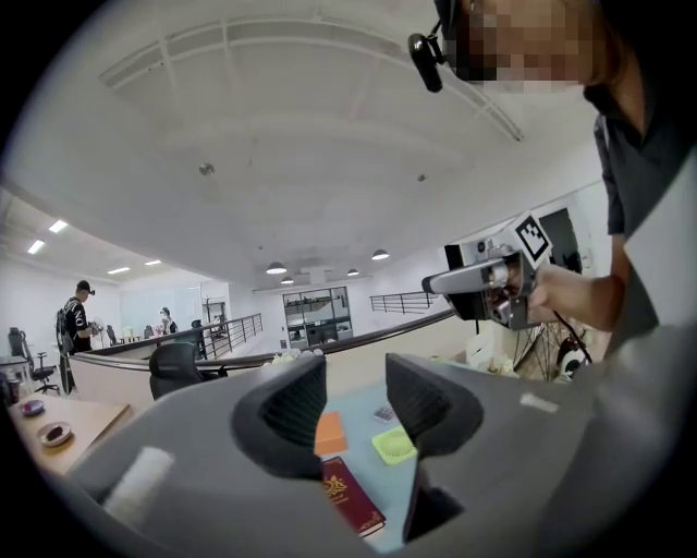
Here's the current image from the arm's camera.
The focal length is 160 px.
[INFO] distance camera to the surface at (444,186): 3.41 meters
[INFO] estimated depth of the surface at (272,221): 3.76 meters
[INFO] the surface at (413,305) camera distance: 5.51 meters
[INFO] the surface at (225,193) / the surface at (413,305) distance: 6.08 meters
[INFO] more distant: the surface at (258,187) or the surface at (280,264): The surface at (280,264)
